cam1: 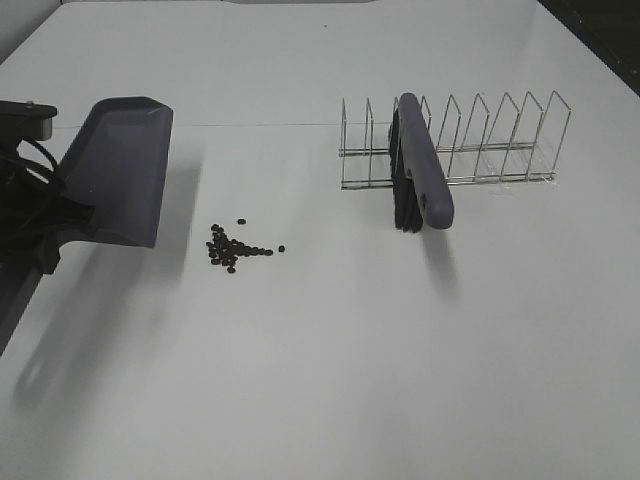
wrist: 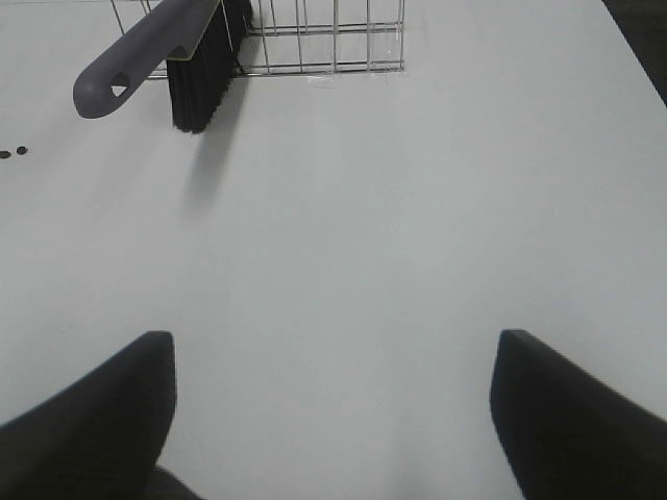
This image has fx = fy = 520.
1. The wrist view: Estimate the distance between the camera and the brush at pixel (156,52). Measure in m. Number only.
0.404
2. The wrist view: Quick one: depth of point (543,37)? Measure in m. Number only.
0.601
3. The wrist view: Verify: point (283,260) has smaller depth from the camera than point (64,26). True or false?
true
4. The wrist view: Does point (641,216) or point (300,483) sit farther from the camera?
point (641,216)
